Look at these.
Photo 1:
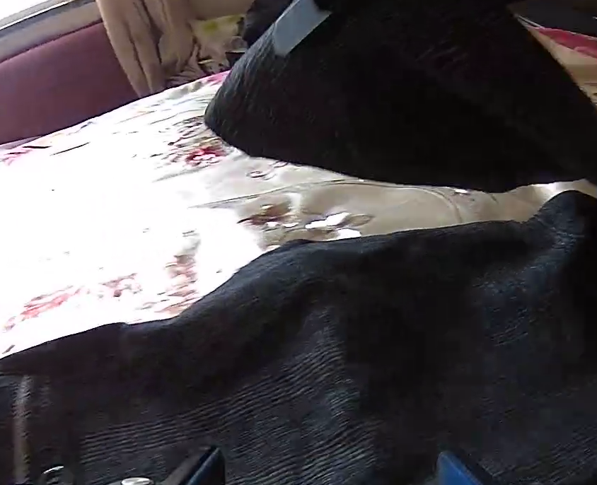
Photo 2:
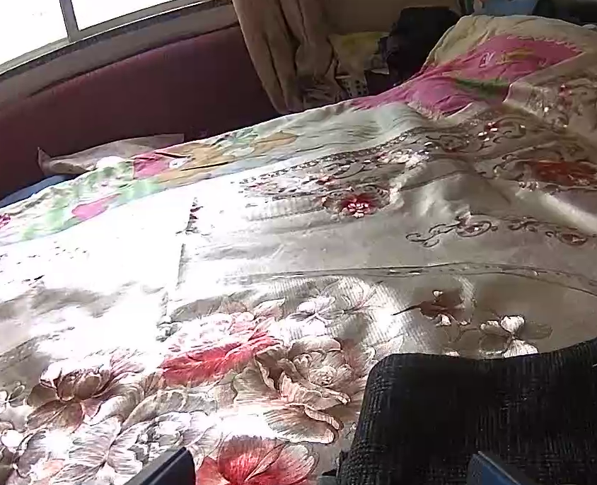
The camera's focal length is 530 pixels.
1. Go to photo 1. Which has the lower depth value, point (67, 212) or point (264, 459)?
point (264, 459)
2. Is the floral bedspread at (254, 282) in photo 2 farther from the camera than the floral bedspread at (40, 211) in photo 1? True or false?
false
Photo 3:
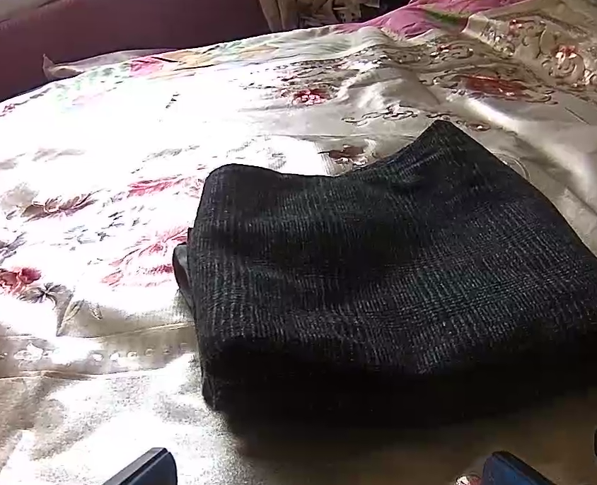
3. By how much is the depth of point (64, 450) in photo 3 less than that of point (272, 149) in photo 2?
71.6 cm
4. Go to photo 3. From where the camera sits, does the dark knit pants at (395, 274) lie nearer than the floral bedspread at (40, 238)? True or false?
true
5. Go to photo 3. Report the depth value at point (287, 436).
21.7 cm
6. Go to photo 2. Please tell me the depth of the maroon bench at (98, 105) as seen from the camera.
203.3 cm
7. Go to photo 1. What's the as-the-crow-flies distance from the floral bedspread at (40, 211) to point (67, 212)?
6.2 cm
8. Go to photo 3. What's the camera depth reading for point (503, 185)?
32.2 cm
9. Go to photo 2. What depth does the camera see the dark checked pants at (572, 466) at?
18.4 cm
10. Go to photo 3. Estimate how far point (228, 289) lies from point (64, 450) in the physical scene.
10.8 cm
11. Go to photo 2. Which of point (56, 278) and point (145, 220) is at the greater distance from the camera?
point (145, 220)
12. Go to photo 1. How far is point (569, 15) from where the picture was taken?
80.0 cm
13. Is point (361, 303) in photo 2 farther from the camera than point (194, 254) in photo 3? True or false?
true
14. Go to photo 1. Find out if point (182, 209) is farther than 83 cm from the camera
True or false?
false
